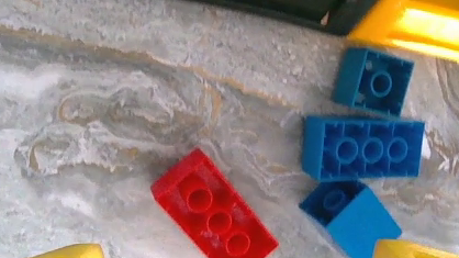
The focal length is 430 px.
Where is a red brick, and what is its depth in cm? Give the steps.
Location: (214, 215)
Edge pixels: (189, 238), (238, 195)
Apparent size = √((238 − 189)² + (238 − 195)²) = 65 px
Real size ≈ 3.1 cm
Distance = focal length × real size ÷ apparent size = 430 × 3.1 ÷ 65 = 20.5 cm
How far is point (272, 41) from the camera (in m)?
0.23
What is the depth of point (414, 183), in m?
0.27
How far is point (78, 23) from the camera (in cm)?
20.0
